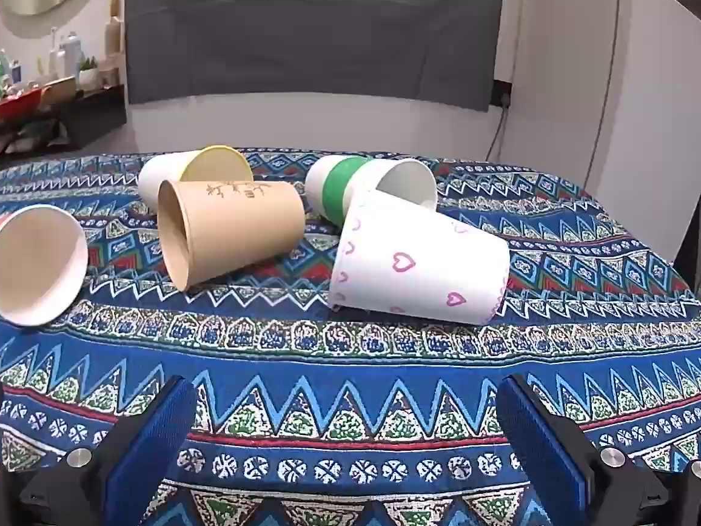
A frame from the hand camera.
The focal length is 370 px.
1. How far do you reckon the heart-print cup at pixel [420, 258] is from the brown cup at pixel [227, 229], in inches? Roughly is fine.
approx 4 inches
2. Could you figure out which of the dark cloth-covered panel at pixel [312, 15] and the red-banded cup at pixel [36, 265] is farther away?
The farther one is the dark cloth-covered panel.
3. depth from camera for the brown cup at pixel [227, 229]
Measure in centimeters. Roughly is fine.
The brown cup at pixel [227, 229] sits about 21 centimeters away.
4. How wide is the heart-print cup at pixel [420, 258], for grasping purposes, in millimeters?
I'd say 57 millimeters.
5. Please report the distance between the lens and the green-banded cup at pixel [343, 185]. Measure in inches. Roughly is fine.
Roughly 10 inches from the viewpoint.
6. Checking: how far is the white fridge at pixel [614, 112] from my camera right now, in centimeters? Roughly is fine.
That's 57 centimeters.
